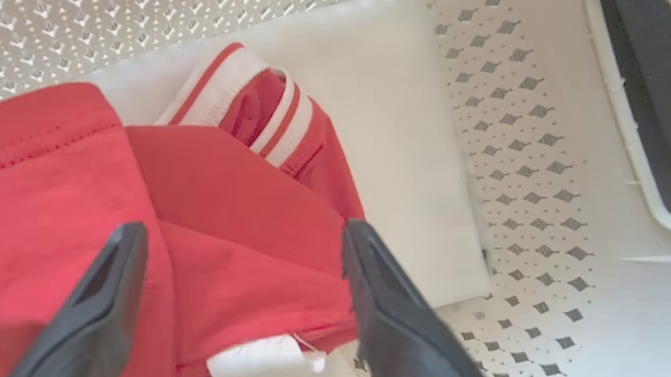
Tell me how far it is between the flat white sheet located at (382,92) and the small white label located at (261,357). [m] I'd say 0.147 metres.
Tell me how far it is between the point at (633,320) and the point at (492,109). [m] I'd say 0.096 metres.
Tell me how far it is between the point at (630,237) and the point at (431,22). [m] I'd say 0.114 metres.
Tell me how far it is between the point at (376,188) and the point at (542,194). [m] I'd say 0.072 metres.
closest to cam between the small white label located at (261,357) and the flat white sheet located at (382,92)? The closer one is the small white label.
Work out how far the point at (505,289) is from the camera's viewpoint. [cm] The camera is 24.8 centimetres from the point at (505,289).
